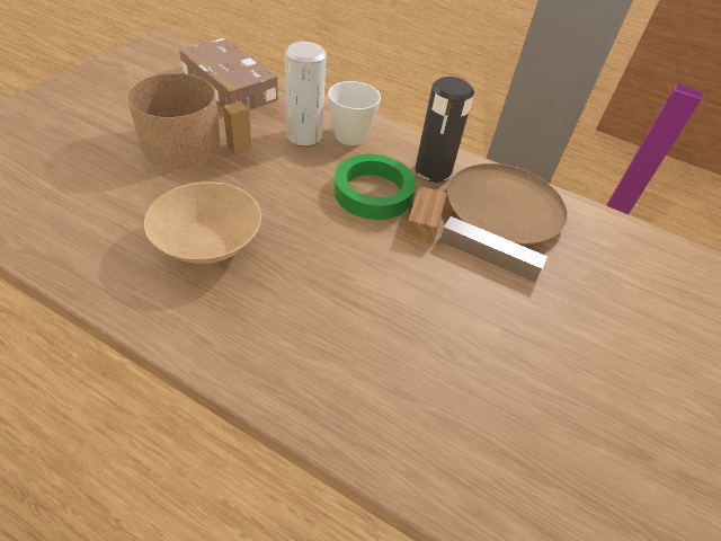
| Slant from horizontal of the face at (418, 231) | 90 degrees |
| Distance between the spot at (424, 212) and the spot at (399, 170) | 3.5 inches |
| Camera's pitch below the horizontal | 48 degrees |
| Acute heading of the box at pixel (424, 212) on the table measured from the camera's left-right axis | 75 degrees |
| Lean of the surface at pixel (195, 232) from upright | 90 degrees |
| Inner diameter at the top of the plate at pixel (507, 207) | 6.2 inches |
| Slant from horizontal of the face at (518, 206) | 0 degrees |
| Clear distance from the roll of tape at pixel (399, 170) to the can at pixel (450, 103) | 0.9 inches |
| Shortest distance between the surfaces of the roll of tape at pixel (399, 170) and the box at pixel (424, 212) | 0.2 inches |
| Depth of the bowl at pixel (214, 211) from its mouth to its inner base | 1.4 inches |
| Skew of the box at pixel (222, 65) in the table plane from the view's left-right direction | 49 degrees |
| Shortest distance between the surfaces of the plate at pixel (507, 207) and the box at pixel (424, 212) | 0.2 inches |
